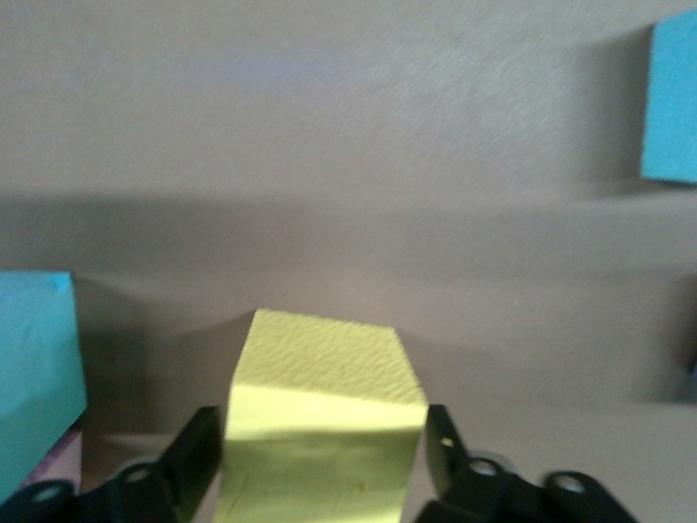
What's the left-right and up-down distance between where the gripper is pointing and the yellow block located at (328, 409)? (Unit: cm)
0.4 right / 2.2 up
How much do I need to move up or down, in my own frame, to center the gripper on the light blue block located at (41, 380)? (Unit: cm)
2.0 up
Looking down from my wrist, is the light blue block located at (41, 380) off to my left?
yes
Please report the distance between the lens and the light blue block located at (41, 380). (Unit: cm) Digits only.
14.7
